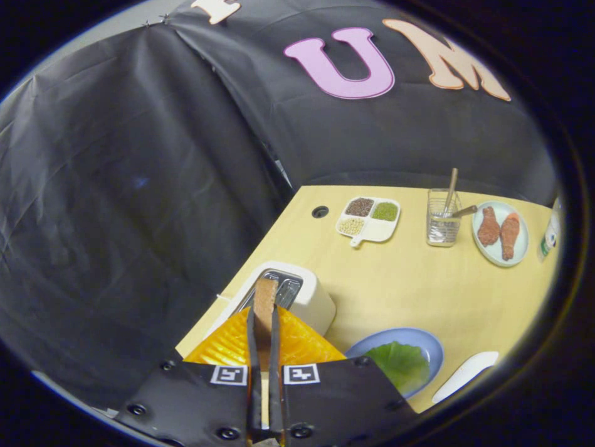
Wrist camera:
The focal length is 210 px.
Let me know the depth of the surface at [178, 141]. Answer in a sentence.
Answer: The surface at [178, 141] is at a depth of 22.3 in.
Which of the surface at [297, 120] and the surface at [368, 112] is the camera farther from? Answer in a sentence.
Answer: Of the pair the surface at [297, 120] and the surface at [368, 112], the one farther out is the surface at [297, 120].
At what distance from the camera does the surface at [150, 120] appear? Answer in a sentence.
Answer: The distance from the camera to the surface at [150, 120] is 19.0 in.
